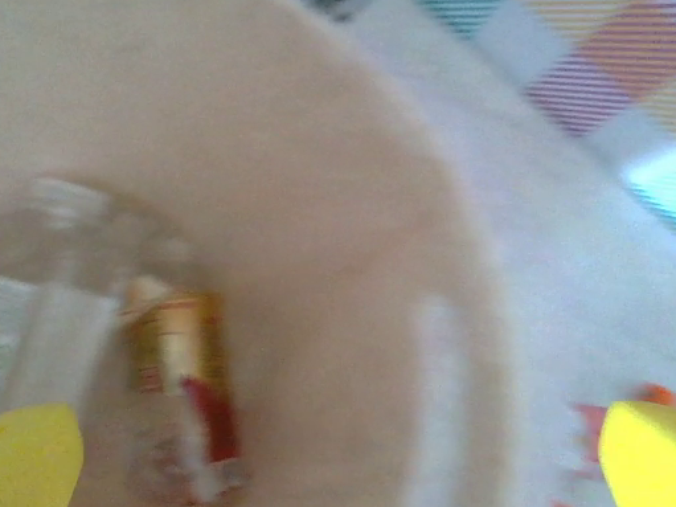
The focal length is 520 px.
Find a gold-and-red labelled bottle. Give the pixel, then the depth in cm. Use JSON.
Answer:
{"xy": [176, 376], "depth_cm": 33.1}

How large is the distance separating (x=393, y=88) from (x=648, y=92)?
0.47 meters

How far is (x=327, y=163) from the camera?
22.2cm

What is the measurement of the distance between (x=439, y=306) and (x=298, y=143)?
0.305ft

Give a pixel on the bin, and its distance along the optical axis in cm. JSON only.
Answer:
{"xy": [357, 178], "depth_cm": 21.3}

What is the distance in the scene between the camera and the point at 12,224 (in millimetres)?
264

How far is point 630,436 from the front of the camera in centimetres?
8.6

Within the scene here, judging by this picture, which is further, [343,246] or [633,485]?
[343,246]

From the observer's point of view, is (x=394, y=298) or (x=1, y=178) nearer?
(x=394, y=298)

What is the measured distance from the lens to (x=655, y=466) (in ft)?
0.26

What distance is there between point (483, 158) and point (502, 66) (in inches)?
4.94

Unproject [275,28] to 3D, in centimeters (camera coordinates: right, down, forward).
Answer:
(-2.2, -7.9, 17.9)

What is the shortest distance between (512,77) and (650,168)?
18.7 cm

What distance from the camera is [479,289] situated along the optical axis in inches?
6.85

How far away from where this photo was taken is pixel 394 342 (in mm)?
215

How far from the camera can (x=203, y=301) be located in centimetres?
36.9

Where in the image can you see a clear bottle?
[40,270]

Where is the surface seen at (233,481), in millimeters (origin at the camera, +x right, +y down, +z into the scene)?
(-67, 146, 338)

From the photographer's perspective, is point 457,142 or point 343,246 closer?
point 343,246

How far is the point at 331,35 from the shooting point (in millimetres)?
172
